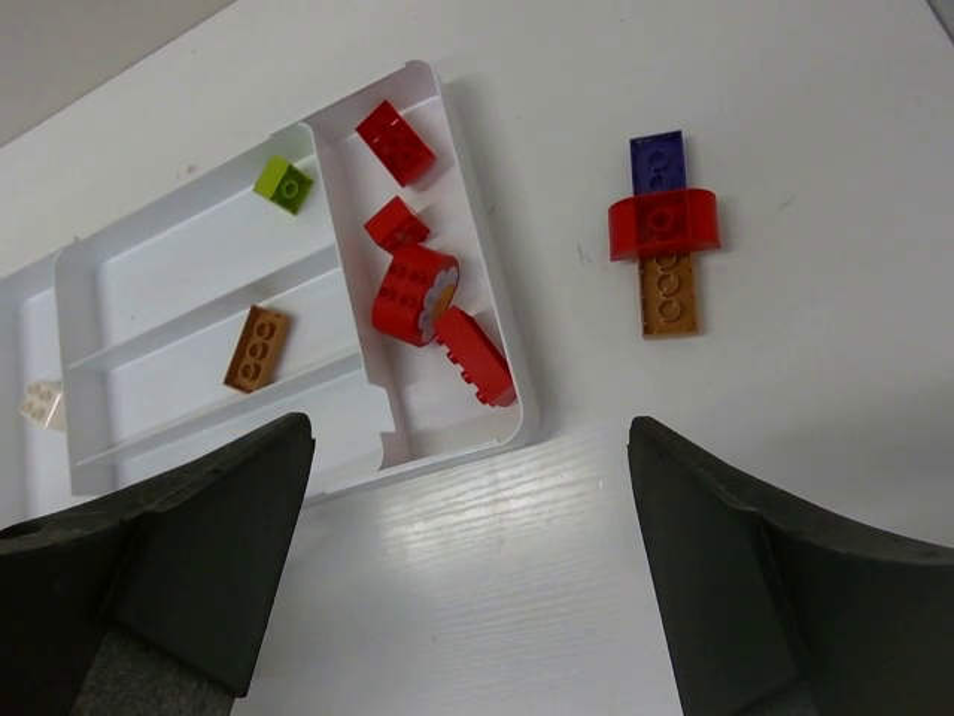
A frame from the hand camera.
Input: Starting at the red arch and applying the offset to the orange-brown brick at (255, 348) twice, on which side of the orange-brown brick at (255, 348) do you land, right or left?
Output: Left.
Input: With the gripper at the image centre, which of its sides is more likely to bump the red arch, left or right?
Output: Right.
